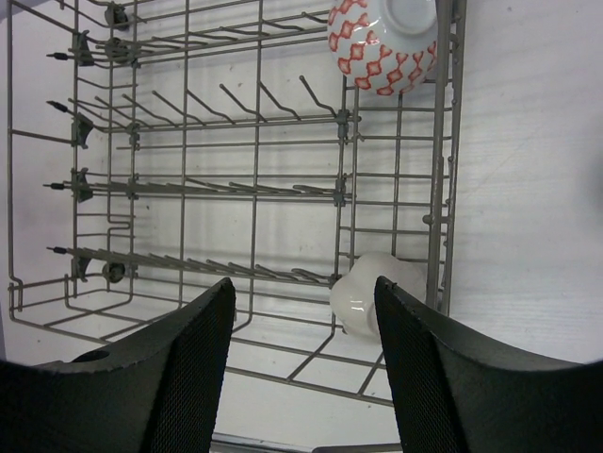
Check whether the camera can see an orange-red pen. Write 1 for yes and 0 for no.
0
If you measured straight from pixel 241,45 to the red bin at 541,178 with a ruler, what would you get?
I don't see the red bin anywhere in the frame.
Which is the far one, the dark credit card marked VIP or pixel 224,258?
No dark credit card marked VIP in view, so I can't say.
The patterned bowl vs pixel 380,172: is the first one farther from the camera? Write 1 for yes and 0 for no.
0
